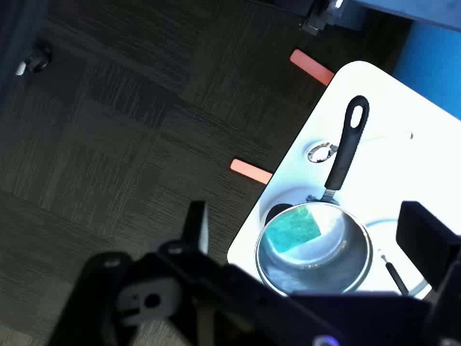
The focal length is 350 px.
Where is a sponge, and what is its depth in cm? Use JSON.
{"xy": [294, 229], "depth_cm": 60.9}
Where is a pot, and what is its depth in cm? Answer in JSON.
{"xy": [344, 266], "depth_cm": 58.3}
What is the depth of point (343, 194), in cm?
59.9
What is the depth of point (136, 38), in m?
1.111
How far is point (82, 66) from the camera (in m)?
1.143
